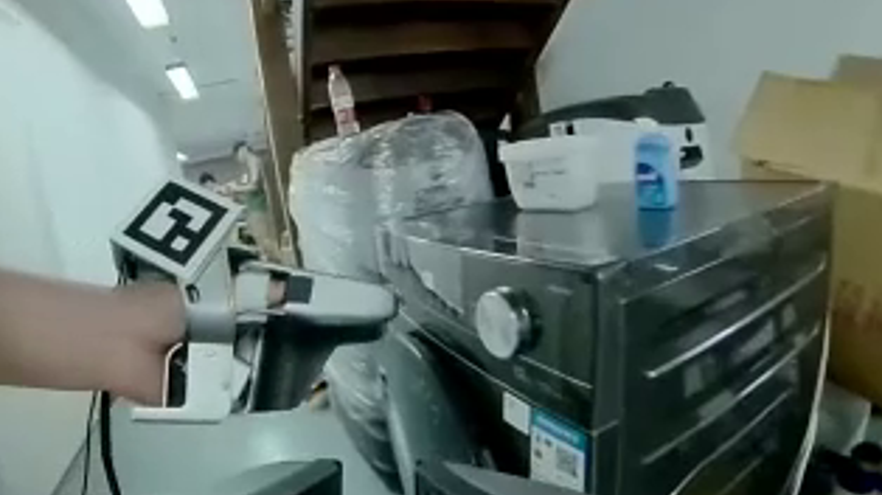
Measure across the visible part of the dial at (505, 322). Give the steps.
True size ≈ 6.6 cm
Opposite edges: (505, 288), (505, 358)
Apparent size = 358 - 288 = 70 px
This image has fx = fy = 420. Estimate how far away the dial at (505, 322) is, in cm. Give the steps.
Depth = focal length * true size / apparent size = 420 * 6.6 / 70 = 39.6 cm
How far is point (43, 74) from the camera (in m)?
1.868
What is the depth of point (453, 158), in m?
1.182
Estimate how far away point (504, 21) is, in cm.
191.2
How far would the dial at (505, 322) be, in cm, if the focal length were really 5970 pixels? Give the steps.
Depth = focal length * true size / apparent size = 5970 * 6.6 / 70 = 562.9 cm
